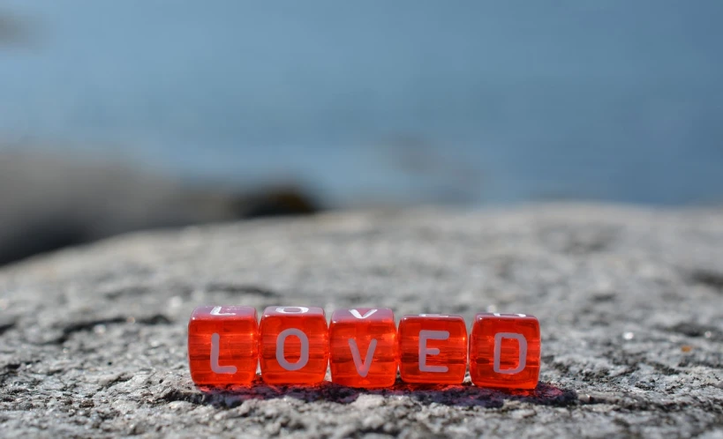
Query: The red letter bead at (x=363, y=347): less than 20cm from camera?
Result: Yes.
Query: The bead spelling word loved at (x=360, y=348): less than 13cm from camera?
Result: Yes.
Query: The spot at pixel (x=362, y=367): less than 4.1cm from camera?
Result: No.
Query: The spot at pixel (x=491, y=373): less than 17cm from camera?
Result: Yes.
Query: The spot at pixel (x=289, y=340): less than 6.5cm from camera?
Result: No.
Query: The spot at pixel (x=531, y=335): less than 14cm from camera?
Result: Yes.
